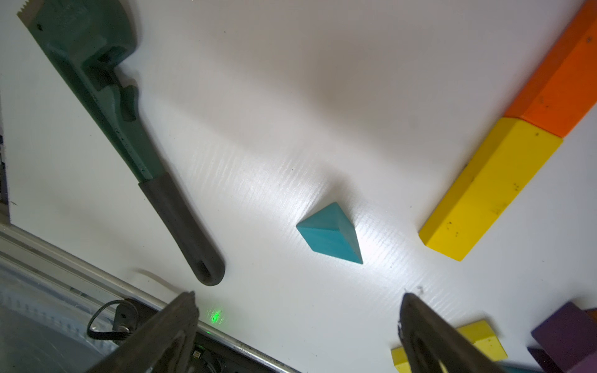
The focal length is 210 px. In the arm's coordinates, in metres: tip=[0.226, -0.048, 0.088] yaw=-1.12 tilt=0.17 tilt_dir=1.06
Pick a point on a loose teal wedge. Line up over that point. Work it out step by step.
Loose teal wedge: at (329, 234)
Spot straight below the gripper: (306, 225)
Error right in the picture ≈ 0.016 m
Error up in the picture ≈ 0.004 m
Picture right, in the arm's axes = (cos(yaw), sin(yaw)) = (cos(-1.12), sin(-1.12)) = (0.436, -0.900)
Picture up, in the arm's axes = (-sin(yaw), cos(yaw)) = (0.900, 0.436)
Move = error right × picture right + error up × picture up = 0.016 × (0.436, -0.900) + 0.004 × (0.900, 0.436) = (0.011, -0.013) m
Target = tip + move = (0.226, -0.048) + (0.011, -0.013) = (0.237, -0.061) m
Distance to move = √(0.011² + (-0.013)²) = 0.017 m
Lined up already (within 0.02 m)? 0.017 < 0.02, so yes
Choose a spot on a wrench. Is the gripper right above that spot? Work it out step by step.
Wrench: at (129, 129)
Spot straight below the gripper: (306, 225)
Error right in the picture ≈ -0.131 m
Error up in the picture ≈ 0.067 m
Picture right, in the arm's axes = (cos(yaw), sin(yaw)) = (cos(-1.12), sin(-1.12)) = (0.436, -0.900)
Picture up, in the arm's axes = (-sin(yaw), cos(yaw)) = (0.900, 0.436)
Move = error right × picture right + error up × picture up = -0.131 × (0.436, -0.900) + 0.067 × (0.900, 0.436) = (0.003, 0.147) m
Target = tip + move = (0.226, -0.048) + (0.003, 0.147) = (0.229, 0.099) m
Distance to move = √(0.003² + 0.147²) = 0.147 m
Lined up (within 0.02 m)? 0.147 ≥ 0.02, so no
